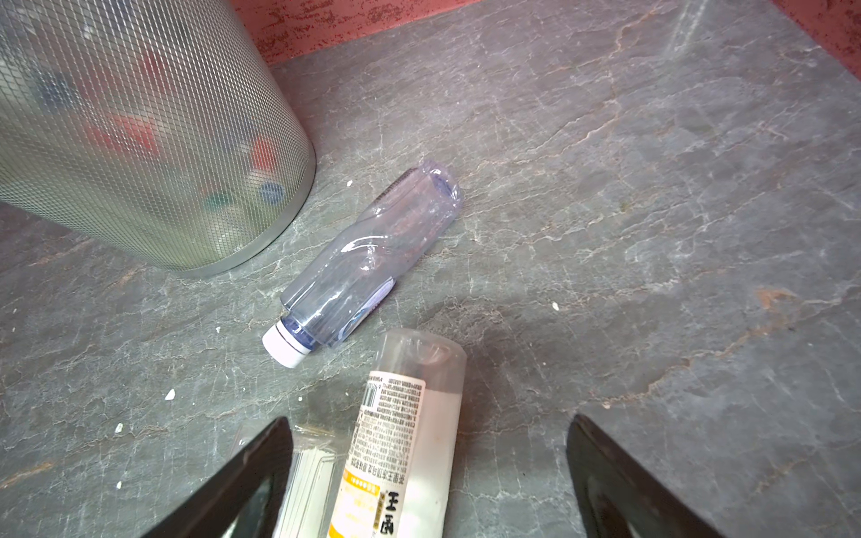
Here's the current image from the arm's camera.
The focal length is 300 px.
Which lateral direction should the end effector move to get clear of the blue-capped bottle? Right
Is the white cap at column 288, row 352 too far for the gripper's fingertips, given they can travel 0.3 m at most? Nope
